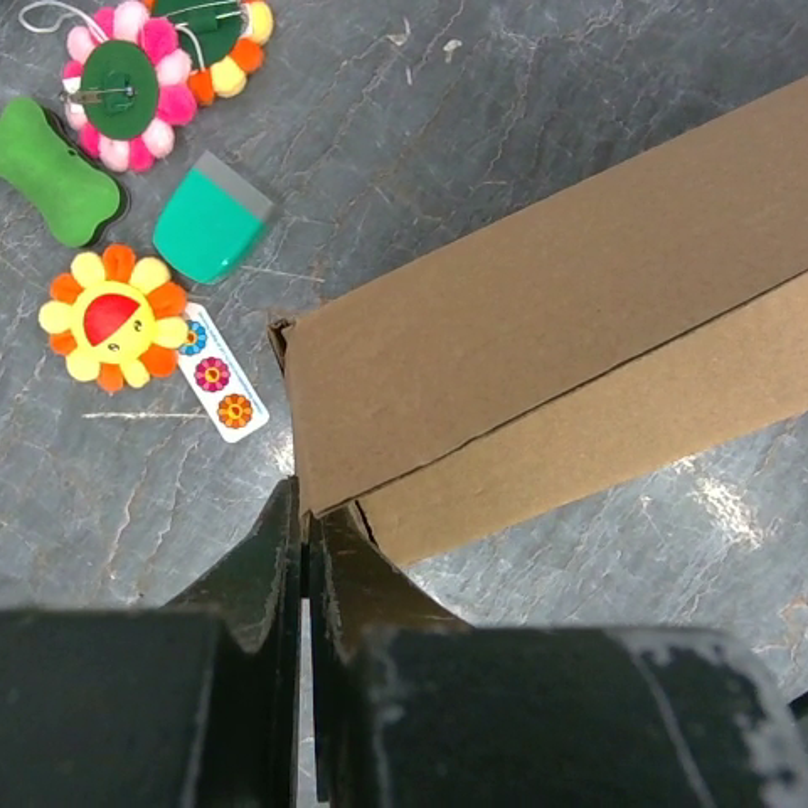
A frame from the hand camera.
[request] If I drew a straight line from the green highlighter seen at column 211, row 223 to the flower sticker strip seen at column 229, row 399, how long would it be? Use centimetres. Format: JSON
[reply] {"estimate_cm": 8.6}
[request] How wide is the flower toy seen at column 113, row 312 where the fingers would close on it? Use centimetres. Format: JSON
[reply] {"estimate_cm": 6.5}
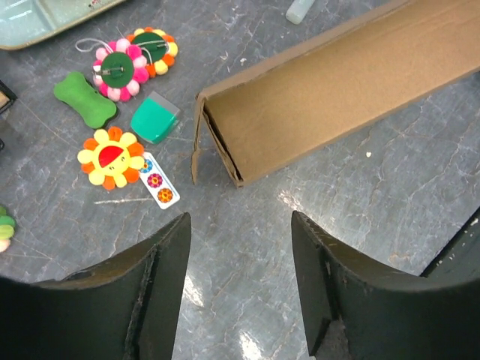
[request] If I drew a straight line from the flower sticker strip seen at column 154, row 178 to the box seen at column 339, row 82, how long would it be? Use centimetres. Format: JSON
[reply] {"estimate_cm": 24.2}
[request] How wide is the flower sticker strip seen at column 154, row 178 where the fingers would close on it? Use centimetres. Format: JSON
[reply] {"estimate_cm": 2.6}
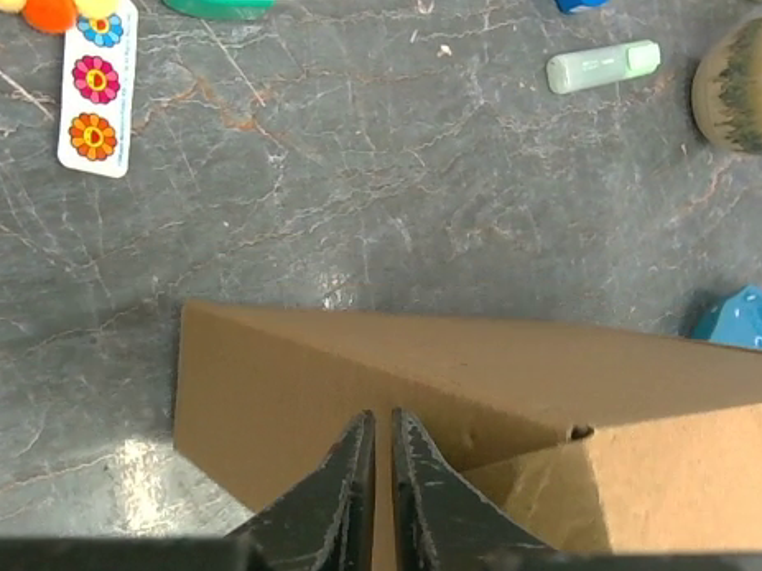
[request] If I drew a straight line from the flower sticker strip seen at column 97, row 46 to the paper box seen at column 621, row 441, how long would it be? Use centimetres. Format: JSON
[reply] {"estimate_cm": 23.3}
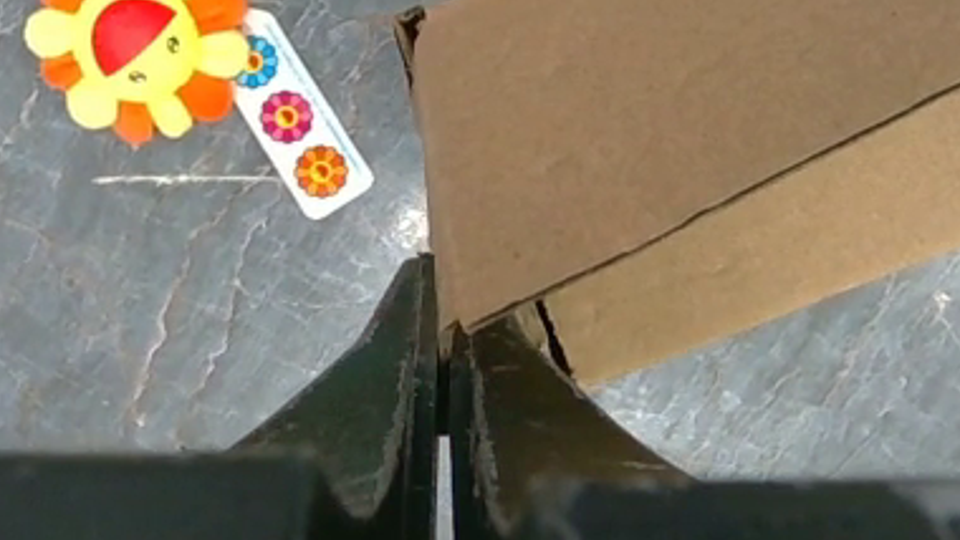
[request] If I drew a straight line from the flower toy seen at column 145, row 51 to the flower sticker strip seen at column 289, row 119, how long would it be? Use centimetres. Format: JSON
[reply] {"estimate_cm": 5.1}
